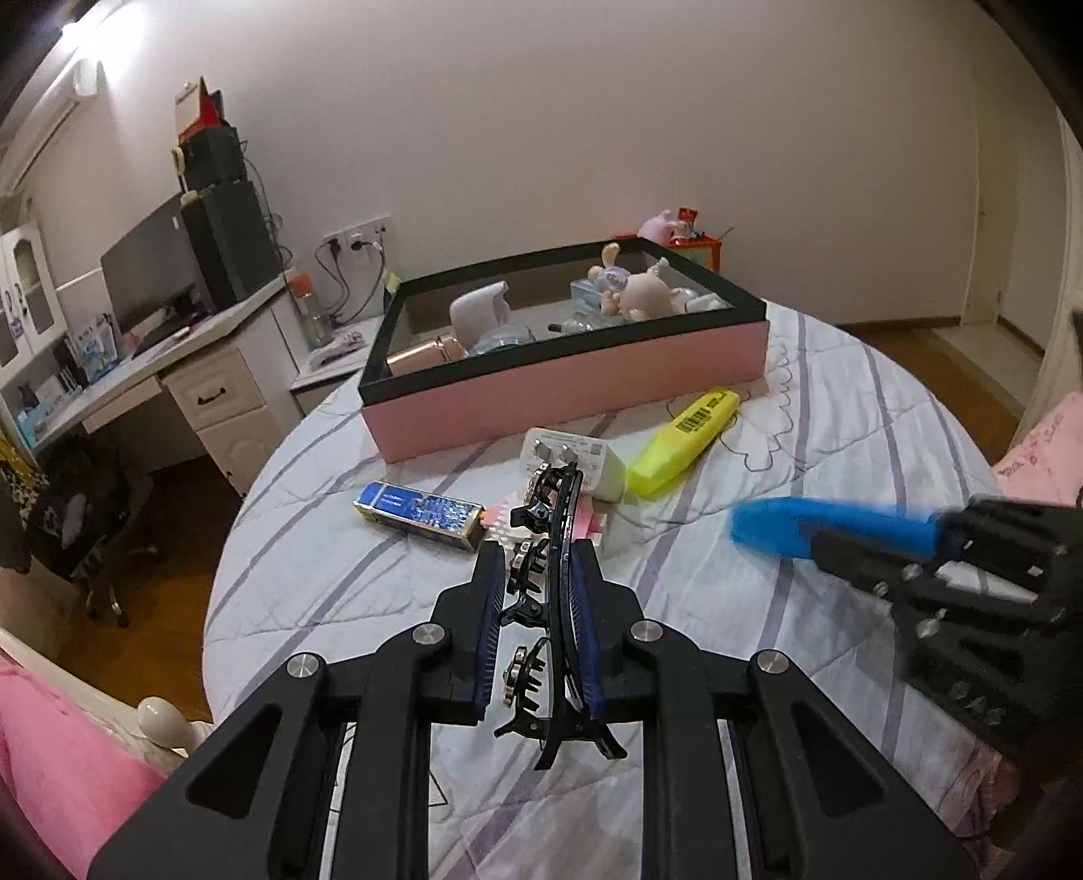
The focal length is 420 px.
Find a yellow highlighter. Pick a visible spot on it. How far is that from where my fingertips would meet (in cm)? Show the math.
Where the fingertips would meet: at (530, 554), depth ≈ 13.1 cm
Yellow highlighter: at (678, 444), depth ≈ 21.7 cm
Forward = object depth − fingertip depth = 21.7 − 13.1 = 8.6 cm
Right of the fingertips ≈ 8.0 cm
Down from the fingertips ≈ -3.5 cm
Distance = √(forward² + right² + down²) = √(8.6² + 8.0² + (-3.5)²) = 12.3 cm
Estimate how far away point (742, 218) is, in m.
1.307
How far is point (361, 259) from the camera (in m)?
1.228
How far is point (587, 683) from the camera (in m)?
0.069
